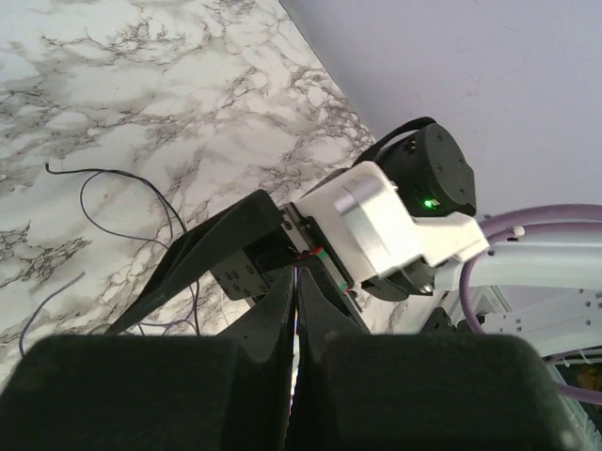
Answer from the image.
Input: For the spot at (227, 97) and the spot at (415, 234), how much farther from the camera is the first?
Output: 0.411 m.
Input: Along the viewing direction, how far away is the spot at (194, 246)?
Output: 0.209 m.
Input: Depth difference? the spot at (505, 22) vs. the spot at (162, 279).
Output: 0.387 m.
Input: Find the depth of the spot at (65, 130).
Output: 0.419 m.
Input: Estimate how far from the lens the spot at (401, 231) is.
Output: 0.165 m.
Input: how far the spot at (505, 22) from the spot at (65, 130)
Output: 0.678 m.
